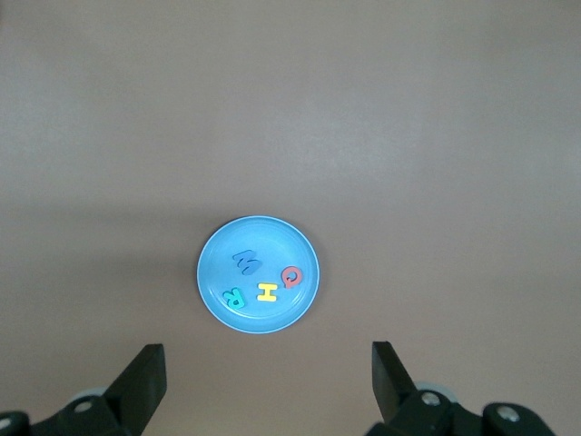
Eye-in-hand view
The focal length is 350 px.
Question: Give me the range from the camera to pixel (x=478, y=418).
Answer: 10.2 centimetres

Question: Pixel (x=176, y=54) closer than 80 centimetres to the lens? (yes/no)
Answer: Yes

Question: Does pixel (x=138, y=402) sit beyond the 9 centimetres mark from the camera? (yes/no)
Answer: Yes

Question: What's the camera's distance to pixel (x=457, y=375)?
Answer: 63.8 centimetres

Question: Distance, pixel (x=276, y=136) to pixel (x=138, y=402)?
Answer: 48.8 centimetres

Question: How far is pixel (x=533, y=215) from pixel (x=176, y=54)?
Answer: 65.5 centimetres

